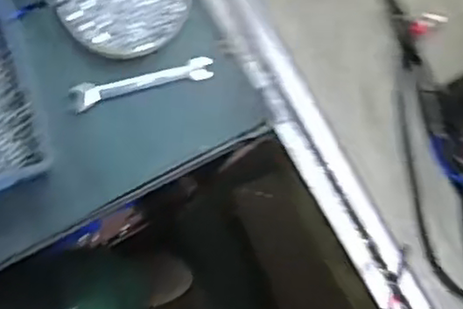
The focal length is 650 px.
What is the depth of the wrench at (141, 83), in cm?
55.4
